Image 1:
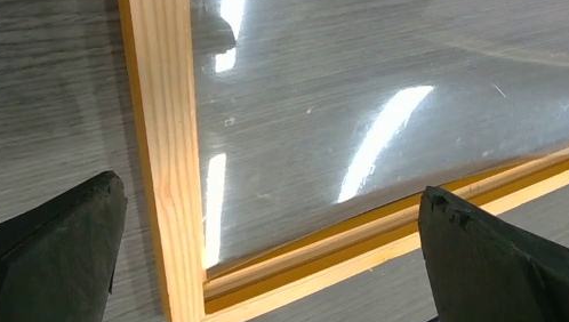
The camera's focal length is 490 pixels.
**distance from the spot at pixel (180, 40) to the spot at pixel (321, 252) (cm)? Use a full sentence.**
A string stretched from the spot at pixel (180, 40) to the spot at pixel (321, 252) would measure 14.4 cm.

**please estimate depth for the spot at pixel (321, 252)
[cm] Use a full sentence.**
The distance from the camera to the spot at pixel (321, 252) is 25.5 cm.

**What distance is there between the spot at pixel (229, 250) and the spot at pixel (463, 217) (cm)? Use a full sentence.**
A string stretched from the spot at pixel (229, 250) to the spot at pixel (463, 217) would measure 13.7 cm.

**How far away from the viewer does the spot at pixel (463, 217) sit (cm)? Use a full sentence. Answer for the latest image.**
The scene depth at the spot at pixel (463, 217) is 11.5 cm.

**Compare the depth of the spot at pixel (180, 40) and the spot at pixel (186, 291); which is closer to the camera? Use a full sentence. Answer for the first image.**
Comparing the spot at pixel (180, 40) and the spot at pixel (186, 291), the smaller distance from the camera belongs to the spot at pixel (180, 40).

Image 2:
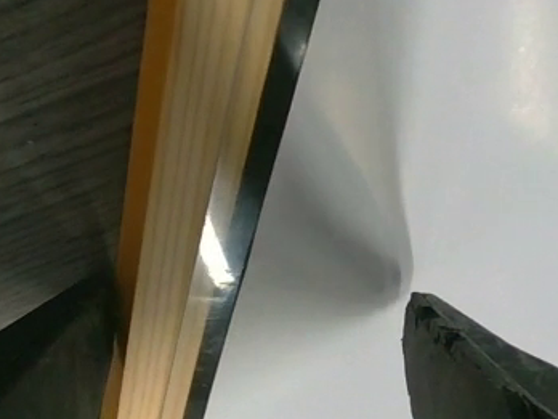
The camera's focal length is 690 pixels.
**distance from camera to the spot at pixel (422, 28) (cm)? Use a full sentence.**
Measured from the camera, the spot at pixel (422, 28) is 12.5 cm away.

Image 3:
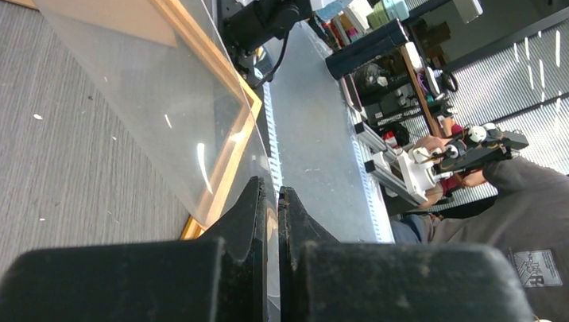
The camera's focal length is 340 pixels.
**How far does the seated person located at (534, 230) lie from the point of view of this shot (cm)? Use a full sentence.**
The seated person located at (534, 230) has a depth from the camera of 91.4 cm.

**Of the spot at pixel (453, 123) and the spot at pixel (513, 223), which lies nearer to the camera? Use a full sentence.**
Of the spot at pixel (453, 123) and the spot at pixel (513, 223), the lower depth value goes to the spot at pixel (513, 223).

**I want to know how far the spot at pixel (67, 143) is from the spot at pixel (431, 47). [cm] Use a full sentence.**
Measured in 3D, the distance from the spot at pixel (67, 143) to the spot at pixel (431, 47) is 450.2 cm.

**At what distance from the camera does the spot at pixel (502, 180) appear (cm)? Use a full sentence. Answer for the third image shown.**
The spot at pixel (502, 180) appears at a camera distance of 102.9 cm.

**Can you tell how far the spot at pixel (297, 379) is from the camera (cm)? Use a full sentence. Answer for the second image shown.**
The camera's distance to the spot at pixel (297, 379) comes out to 17.9 cm.

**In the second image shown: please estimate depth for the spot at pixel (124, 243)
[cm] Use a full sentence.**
The spot at pixel (124, 243) appears at a camera distance of 13.9 cm.

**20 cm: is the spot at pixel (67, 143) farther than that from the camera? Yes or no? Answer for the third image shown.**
Yes

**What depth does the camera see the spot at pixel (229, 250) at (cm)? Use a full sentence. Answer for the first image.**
Along the camera's viewing axis, the spot at pixel (229, 250) is 23.1 cm out.

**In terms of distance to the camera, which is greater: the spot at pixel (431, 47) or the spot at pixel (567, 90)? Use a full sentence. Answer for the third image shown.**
In terms of distance to the camera, between the spot at pixel (431, 47) and the spot at pixel (567, 90) the larger belongs to the spot at pixel (431, 47).

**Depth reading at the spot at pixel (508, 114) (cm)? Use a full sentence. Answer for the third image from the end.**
From the look of it, the spot at pixel (508, 114) is 28.5 cm from the camera.

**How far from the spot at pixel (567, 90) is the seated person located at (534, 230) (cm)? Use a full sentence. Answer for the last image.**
The direct distance between the seated person located at (534, 230) and the spot at pixel (567, 90) works out to 341.1 cm.

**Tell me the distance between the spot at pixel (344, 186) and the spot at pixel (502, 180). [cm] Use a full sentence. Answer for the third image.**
A string stretched from the spot at pixel (344, 186) to the spot at pixel (502, 180) would measure 62.0 cm.

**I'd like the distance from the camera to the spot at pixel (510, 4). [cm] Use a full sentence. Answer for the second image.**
In camera coordinates, the spot at pixel (510, 4) has a depth of 12.7 cm.

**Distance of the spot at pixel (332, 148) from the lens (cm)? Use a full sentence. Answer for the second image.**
The depth of the spot at pixel (332, 148) is 13.6 cm.

